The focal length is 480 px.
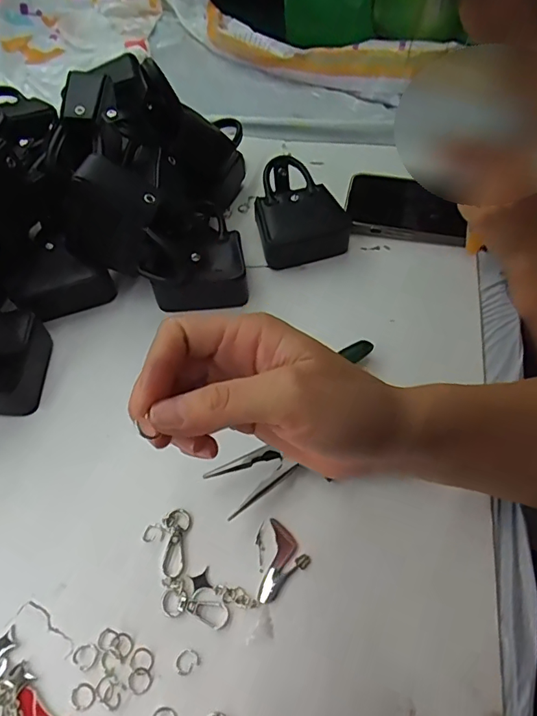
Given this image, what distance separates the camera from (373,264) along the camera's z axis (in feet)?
1.481

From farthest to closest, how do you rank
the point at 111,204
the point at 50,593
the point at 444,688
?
1. the point at 111,204
2. the point at 50,593
3. the point at 444,688

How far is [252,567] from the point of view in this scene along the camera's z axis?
291 millimetres

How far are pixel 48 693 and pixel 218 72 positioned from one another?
0.688 m

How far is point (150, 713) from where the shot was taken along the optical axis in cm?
25.0

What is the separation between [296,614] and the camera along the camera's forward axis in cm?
27.4

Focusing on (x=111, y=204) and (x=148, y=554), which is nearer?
(x=148, y=554)

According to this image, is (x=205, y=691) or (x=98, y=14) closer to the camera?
(x=205, y=691)

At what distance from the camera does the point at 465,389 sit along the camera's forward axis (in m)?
0.263

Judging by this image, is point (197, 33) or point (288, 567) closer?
point (288, 567)

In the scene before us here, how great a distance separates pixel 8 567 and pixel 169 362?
0.645ft

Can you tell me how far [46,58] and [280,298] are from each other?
0.529 m

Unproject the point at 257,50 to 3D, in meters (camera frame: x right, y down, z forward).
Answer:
(-0.013, -0.380, 0.596)

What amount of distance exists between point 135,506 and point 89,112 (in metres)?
0.314

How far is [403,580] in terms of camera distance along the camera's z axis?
28.6 centimetres

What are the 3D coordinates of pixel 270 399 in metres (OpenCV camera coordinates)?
(0.001, 0.017, 0.192)

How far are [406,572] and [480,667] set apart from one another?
0.057 m

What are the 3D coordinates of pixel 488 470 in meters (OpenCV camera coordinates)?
(0.119, 0.061, 0.262)

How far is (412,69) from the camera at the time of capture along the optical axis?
547mm

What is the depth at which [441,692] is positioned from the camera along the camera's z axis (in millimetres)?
252

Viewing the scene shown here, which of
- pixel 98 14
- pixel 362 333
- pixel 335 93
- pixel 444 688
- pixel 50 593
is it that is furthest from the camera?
pixel 98 14

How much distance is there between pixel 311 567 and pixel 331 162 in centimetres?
42.6

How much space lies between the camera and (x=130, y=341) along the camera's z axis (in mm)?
401
